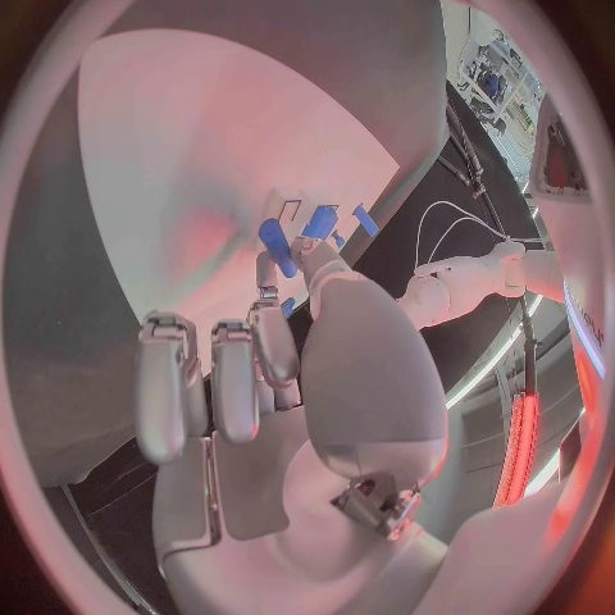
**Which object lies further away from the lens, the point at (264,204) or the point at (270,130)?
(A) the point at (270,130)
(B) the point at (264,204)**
(B)

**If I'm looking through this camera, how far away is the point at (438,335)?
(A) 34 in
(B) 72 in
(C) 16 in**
(A)

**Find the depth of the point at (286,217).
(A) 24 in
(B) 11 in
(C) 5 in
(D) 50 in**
(C)

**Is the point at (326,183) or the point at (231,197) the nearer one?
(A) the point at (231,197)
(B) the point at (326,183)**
(A)

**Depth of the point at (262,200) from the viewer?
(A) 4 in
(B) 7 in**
(A)

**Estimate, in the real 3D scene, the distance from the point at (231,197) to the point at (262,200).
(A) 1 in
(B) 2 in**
(A)

